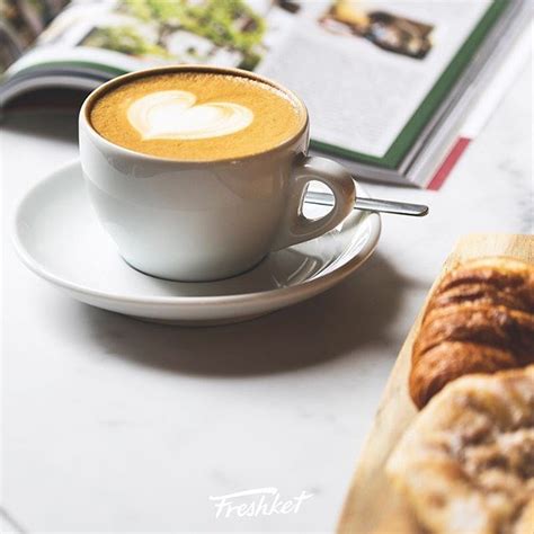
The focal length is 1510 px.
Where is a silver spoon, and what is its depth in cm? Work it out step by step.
Pixel: (371, 204)
Edge pixels: (304, 197), (427, 211)
Span in the image = √((427 − 304)² + (211 − 197)²) = 124 px
Real span ≈ 5.5 cm
Distance = focal length × real span ÷ span in the image = 1510 × 5.5 ÷ 124 = 67.0 cm
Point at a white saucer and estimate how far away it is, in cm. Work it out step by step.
Pixel: (142, 296)
Edge pixels: (17, 246), (355, 269)
Span in the image = √((355 − 17)² + (269 − 246)²) = 339 px
Real span ≈ 14.4 cm
Distance = focal length × real span ÷ span in the image = 1510 × 14.4 ÷ 339 = 64.1 cm
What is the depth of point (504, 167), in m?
0.78
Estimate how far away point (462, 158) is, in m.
0.78
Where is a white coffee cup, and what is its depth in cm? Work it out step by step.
Pixel: (205, 198)
Edge pixels: (88, 189), (352, 207)
Span in the image = √((352 − 88)² + (207 − 189)²) = 265 px
Real span ≈ 10.8 cm
Distance = focal length × real span ÷ span in the image = 1510 × 10.8 ÷ 265 = 61.5 cm
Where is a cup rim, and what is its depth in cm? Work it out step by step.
Pixel: (190, 69)
Edge pixels: (82, 107), (308, 114)
Span in the image = √((308 − 82)² + (114 − 107)²) = 226 px
Real span ≈ 9.7 cm
Distance = focal length × real span ÷ span in the image = 1510 × 9.7 ÷ 226 = 64.8 cm
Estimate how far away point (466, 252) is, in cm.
65.3
